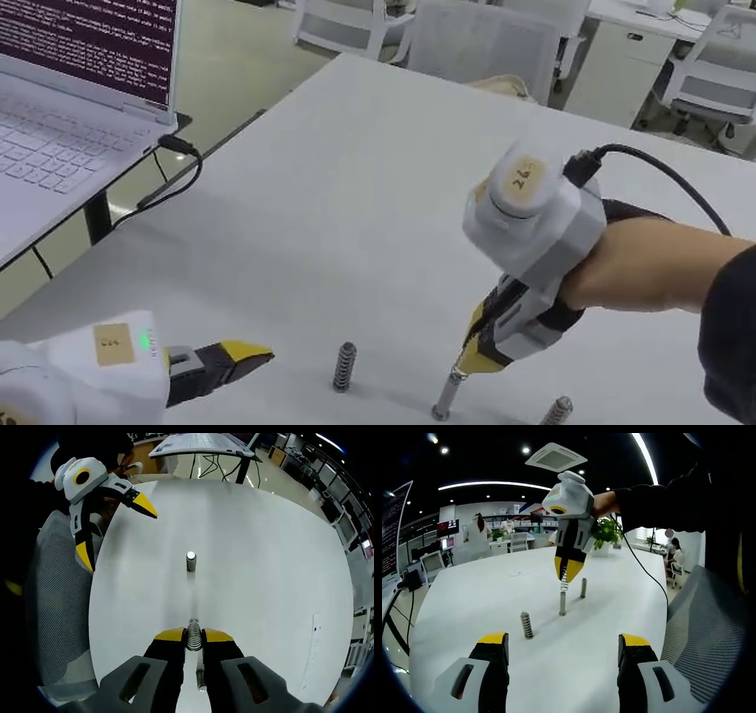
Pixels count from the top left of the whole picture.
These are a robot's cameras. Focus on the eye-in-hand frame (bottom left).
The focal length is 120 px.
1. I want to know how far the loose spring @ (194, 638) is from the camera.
about 10.2 centimetres
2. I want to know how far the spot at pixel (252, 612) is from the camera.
about 20.9 centimetres
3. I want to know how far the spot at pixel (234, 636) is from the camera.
about 19.6 centimetres
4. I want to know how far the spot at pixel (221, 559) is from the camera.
about 23.9 centimetres
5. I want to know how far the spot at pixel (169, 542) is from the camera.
about 24.8 centimetres
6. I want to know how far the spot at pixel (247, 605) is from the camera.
about 21.3 centimetres
